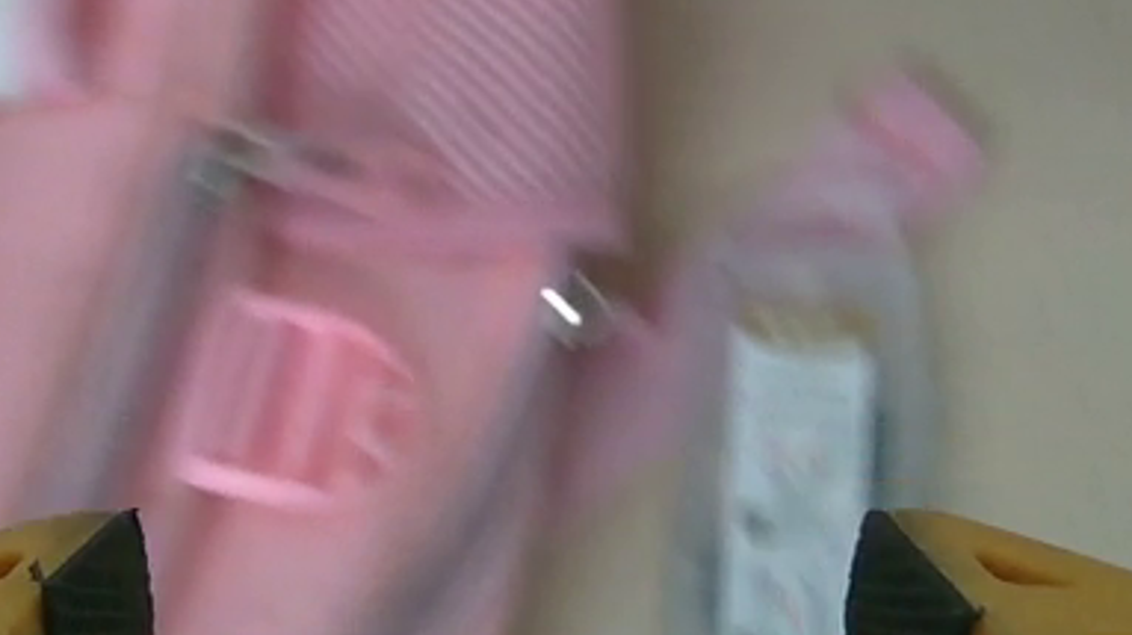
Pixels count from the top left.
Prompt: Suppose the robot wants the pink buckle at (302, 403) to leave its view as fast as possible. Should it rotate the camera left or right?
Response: Right.

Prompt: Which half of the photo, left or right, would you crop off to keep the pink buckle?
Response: Right.

